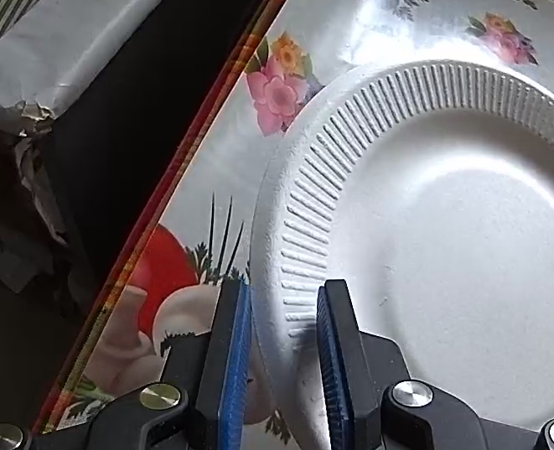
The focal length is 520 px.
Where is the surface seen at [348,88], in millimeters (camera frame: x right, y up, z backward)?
(22, 41, -151)

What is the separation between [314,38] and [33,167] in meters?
0.351

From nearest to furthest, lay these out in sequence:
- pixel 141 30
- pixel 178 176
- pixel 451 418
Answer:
pixel 451 418
pixel 178 176
pixel 141 30

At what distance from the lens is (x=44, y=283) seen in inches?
31.54

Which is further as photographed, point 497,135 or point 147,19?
point 147,19

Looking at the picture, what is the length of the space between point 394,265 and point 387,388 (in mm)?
69

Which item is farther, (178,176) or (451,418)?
(178,176)

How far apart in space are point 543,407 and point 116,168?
0.340 m

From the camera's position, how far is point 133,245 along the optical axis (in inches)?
7.43

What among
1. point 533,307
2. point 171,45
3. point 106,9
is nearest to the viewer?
point 533,307

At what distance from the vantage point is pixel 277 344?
12.1cm

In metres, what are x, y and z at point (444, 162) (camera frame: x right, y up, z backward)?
(0.057, 0.020, -0.167)

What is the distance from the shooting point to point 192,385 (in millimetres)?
87

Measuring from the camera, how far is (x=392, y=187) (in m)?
0.157

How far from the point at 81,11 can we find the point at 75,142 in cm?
8.2

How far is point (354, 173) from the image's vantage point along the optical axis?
151mm

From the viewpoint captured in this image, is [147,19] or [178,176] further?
[147,19]

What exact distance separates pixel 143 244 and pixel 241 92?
83 millimetres

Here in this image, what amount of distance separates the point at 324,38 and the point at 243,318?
0.203 metres

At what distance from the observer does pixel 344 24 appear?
282 millimetres

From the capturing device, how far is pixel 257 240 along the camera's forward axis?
0.426ft

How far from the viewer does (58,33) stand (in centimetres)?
25.3

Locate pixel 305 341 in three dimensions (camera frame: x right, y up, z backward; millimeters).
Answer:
(7, -29, -124)
